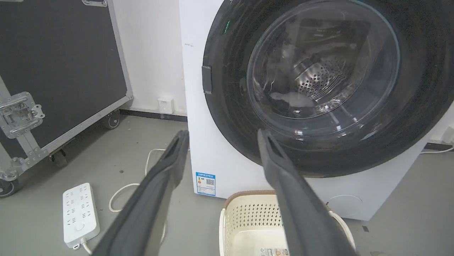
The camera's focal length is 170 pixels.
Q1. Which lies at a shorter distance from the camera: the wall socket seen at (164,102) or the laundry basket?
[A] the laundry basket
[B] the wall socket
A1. A

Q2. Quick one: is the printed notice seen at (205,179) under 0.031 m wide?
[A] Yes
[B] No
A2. B

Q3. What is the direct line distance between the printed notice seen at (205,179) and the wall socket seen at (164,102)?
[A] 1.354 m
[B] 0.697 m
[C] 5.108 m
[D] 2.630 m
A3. B

